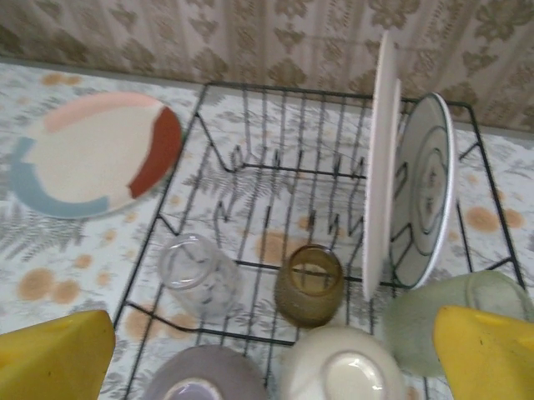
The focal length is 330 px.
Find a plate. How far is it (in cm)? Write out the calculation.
Position in the image: (98, 150)
Opposite edges: (16, 194), (174, 115)
Size in pixels = √((174 - 16)² + (194 - 115)²) = 177 px
True size ≈ 25.1 cm
Distance = focal length × true size / size in pixels = 330 × 25.1 / 177 = 46.8 cm
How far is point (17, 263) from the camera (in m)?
0.40
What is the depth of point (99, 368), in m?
0.09
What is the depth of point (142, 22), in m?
0.55
